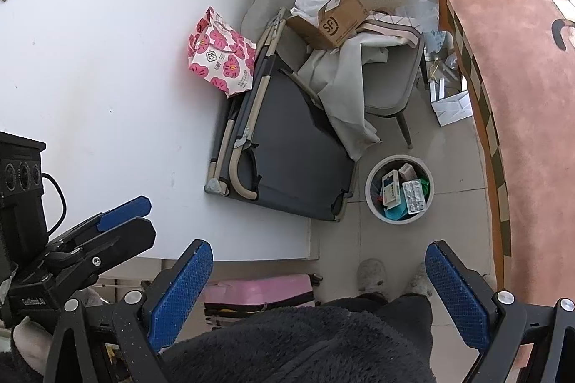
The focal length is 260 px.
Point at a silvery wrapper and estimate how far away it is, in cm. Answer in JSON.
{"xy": [414, 193], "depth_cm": 81.4}
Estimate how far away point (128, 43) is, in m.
0.430
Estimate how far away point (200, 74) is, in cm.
53.2
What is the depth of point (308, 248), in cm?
112.4
